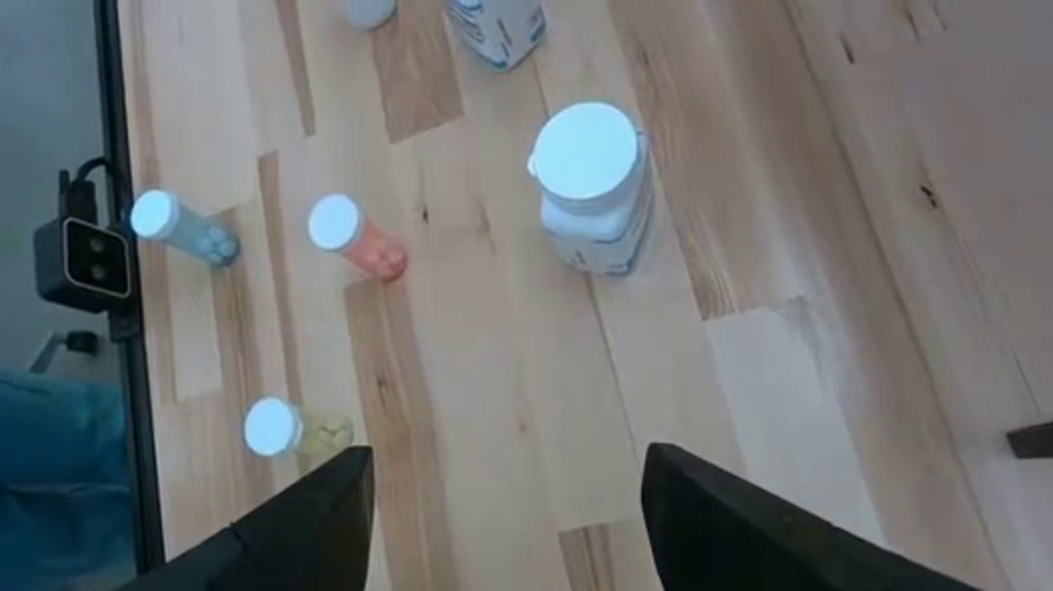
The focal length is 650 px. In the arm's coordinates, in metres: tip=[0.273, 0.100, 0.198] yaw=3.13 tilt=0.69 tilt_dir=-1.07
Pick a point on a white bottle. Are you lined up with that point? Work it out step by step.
White bottle: at (166, 220)
Going straight down, the gripper lands at: (645, 499)
Offset right in the image ~ -0.226 m
Offset up in the image ~ 0.144 m
Image right, in the arm's axes = (cos(yaw), sin(yaw)) = (cos(3.13), sin(3.13)) = (-1.000, 0.012)
Image up, in the arm's axes = (-sin(yaw), cos(yaw)) = (-0.012, -1.000)
Move = offset right * image right + offset up * image up = -0.226 * (-1.000, 0.012) + 0.144 * (-0.012, -1.000) = (0.224, -0.147) m
Target = tip + move = (0.273, 0.100) + (0.224, -0.147) = (0.497, -0.047) m
Length of the move = sqrt(0.224**2 + (-0.147)**2) = 0.268 m
Lined up (within 0.02 m)? 0.268 >= 0.02, so no
